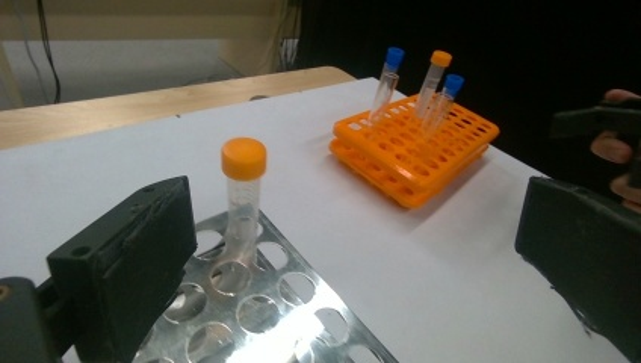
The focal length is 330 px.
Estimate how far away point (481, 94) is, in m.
1.062
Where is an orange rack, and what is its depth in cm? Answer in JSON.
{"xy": [410, 165], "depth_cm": 32.8}
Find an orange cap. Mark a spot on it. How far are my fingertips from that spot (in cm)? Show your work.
Where the fingertips would meet: pixel (349, 187), depth: about 11.2 cm
Orange cap: pixel (244, 152), depth: about 15.0 cm
Forward = object depth - fingertip depth = 15.0 - 11.2 = 3.8 cm
Right of the fingertips: about -4.4 cm
Down from the fingertips: about -1.5 cm
Straight-line distance = sqrt(forward^2 + right^2 + down^2) = sqrt(3.8^2 + (-4.4)^2 + (-1.5)^2) = 6.0 cm
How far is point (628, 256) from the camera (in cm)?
6.3
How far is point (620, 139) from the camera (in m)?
0.305
